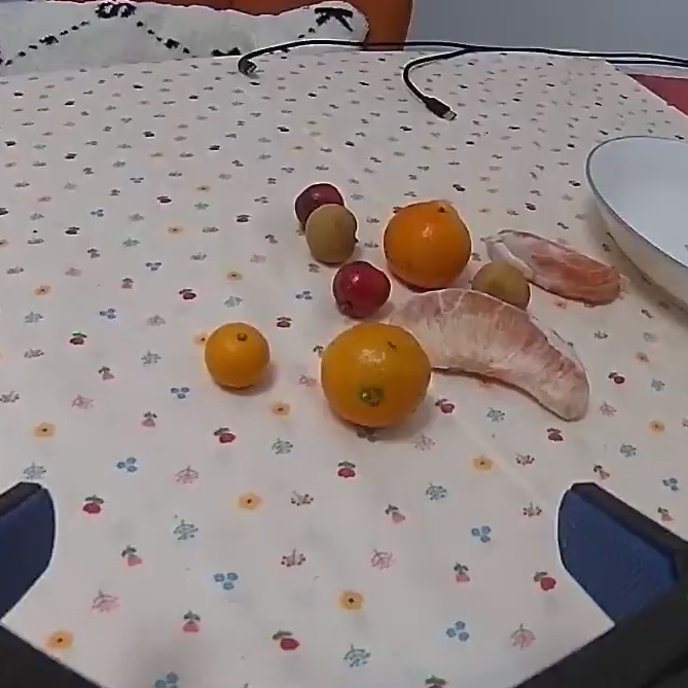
<question>In a per-half count of items, which half's total, left or right, does the small mandarin at x=236, y=356 add to?</question>
<answer>left</answer>
<question>After img = np.flipud(img), which side of the small mandarin at x=236, y=356 is the big pomelo segment at x=498, y=346 on, right or left?</question>
<answer>right</answer>
